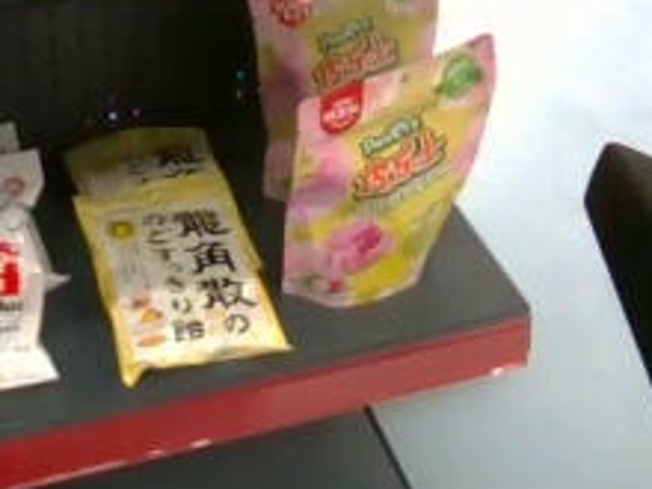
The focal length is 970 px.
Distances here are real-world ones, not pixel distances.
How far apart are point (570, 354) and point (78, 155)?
0.99m

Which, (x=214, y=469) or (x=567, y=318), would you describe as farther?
(x=567, y=318)

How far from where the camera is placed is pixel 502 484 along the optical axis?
4.764 feet

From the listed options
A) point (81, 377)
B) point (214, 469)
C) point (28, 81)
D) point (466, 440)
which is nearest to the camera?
point (81, 377)

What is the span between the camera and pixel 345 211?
29.72 inches

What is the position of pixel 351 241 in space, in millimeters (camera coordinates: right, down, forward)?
(16, -2, 784)

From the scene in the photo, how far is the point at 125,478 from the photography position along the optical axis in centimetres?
115.3

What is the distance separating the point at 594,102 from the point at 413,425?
968 mm

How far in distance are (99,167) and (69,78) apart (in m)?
0.09

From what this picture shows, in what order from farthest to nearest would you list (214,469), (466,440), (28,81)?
(466,440), (214,469), (28,81)

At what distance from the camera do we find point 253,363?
76.9 centimetres

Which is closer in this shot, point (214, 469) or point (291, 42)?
point (291, 42)

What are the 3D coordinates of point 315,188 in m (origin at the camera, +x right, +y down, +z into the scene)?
(-0.010, -0.041, 0.722)

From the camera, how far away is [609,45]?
2.28 m

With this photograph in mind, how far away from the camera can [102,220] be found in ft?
2.70

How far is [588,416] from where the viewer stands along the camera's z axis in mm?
1565

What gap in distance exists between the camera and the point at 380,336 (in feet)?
2.69

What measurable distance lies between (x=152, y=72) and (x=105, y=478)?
1.713 feet

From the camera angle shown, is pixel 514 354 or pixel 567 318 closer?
pixel 514 354

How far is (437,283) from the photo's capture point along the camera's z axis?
0.87m

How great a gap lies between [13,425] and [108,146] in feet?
1.01

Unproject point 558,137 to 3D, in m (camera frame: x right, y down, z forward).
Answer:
(0.451, -0.216, 2.074)

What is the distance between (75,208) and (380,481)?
22.26 inches
